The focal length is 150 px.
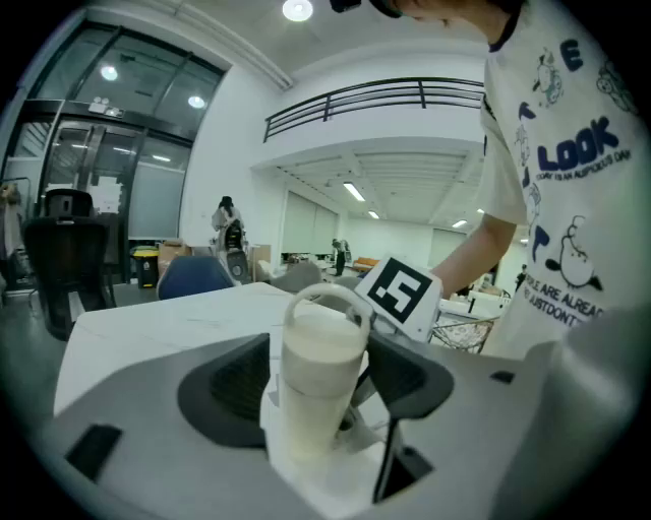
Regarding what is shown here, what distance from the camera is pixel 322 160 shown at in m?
2.783

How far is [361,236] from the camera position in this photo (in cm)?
588.9

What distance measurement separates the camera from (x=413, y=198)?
3.858m

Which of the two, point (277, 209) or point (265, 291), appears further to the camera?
point (277, 209)

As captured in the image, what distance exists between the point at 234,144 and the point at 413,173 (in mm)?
3631

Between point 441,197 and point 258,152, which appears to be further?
point 441,197

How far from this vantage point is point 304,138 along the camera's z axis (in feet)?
7.035

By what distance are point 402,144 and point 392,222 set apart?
13.422 feet

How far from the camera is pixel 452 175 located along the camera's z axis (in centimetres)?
218.4

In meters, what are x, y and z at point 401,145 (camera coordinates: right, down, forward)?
(1.040, -1.525, 1.622)

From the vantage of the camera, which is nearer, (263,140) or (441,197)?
(263,140)

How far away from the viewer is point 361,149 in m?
2.236

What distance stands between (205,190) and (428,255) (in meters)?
6.460

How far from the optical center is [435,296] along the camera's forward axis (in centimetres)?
11.3

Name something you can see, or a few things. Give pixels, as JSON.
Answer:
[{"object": "cream drink container", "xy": [318, 377]}]

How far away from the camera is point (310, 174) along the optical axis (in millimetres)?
3598

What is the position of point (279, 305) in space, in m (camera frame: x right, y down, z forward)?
(-0.149, 0.154, 0.500)

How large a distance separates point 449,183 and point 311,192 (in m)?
3.790
